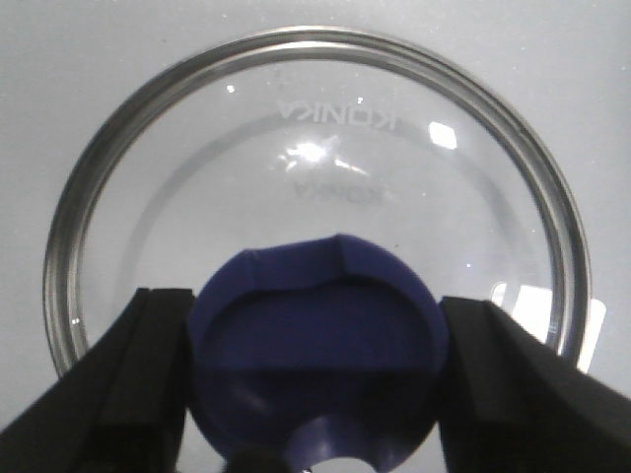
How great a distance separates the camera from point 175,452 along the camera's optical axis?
3.35 inches

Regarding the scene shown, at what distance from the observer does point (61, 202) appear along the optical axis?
0.143m

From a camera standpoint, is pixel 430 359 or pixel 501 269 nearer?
pixel 430 359

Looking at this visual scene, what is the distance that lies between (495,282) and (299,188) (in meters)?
0.086

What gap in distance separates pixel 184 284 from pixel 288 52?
0.331ft

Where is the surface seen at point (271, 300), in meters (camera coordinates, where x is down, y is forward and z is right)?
(0.016, 0.092, -0.009)

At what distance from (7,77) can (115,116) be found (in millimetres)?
78

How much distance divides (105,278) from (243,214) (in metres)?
0.064

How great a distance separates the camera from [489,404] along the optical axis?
8.0 centimetres

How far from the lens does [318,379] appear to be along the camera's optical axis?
0.093 metres

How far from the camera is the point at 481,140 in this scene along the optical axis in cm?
18.4

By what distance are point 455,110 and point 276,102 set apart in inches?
2.67

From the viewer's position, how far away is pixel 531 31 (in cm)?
17.5

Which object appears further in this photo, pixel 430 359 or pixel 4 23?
pixel 4 23

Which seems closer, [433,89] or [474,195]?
[433,89]

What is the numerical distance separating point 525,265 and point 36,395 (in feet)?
0.689

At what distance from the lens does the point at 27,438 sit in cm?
6.8

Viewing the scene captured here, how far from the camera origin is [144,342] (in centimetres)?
8.9

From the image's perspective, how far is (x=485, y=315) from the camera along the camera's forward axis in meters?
0.101

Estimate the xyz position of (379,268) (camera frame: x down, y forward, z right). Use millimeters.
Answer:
(10, 92, 12)

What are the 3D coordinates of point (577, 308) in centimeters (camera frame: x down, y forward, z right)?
(2.9, 15.2, 8.1)

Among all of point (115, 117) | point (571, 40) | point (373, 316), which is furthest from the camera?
point (571, 40)

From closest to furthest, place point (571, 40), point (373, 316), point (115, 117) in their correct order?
point (373, 316) → point (115, 117) → point (571, 40)
